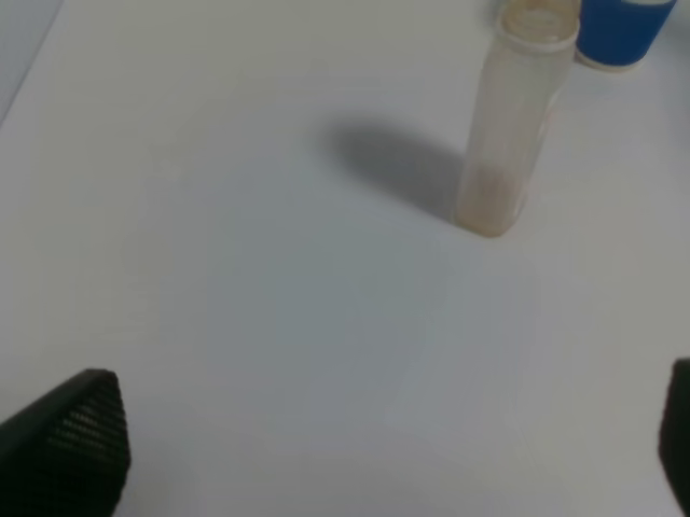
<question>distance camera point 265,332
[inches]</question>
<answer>Somewhere near 14.1 inches.</answer>
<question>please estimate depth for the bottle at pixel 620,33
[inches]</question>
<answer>Estimated at 18.7 inches.</answer>
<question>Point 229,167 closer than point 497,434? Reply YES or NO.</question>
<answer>NO</answer>
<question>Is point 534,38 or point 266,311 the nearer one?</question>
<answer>Point 534,38 is closer.</answer>
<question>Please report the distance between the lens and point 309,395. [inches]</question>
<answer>I'd say 13.2 inches.</answer>
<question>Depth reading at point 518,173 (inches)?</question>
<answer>Estimated at 14.6 inches.</answer>
